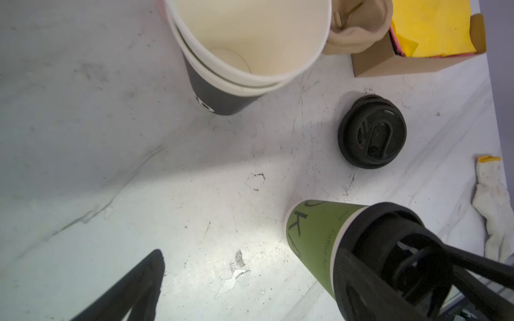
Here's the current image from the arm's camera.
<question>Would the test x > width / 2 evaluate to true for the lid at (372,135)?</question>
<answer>Yes</answer>
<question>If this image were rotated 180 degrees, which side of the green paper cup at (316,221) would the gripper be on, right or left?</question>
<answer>Right</answer>
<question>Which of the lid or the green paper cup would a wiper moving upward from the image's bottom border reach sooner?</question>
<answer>The green paper cup</answer>
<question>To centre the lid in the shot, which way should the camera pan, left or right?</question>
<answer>Right</answer>
